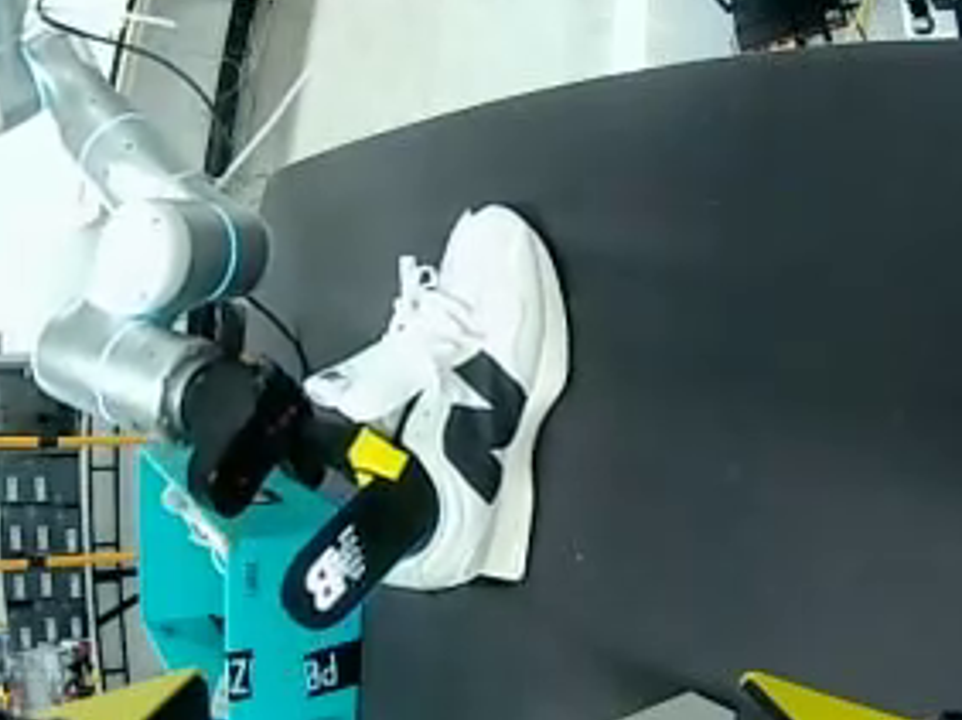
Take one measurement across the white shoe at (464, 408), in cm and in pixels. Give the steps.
Actual size ≈ 24.6 cm
Edges: (404, 262), (527, 561)
Size in pixels = √((527 − 404)² + (561 − 262)²) = 323 px
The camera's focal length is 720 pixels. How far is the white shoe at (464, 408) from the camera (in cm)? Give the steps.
Depth = focal length × actual size ÷ size in pixels = 720 × 24.6 ÷ 323 = 54.8 cm
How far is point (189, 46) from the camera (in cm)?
309.4
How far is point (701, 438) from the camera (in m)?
0.424
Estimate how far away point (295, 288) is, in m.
0.872
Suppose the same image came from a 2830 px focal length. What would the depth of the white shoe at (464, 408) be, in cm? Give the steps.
Depth = focal length × actual size ÷ size in pixels = 2830 × 24.6 ÷ 323 = 215.5 cm
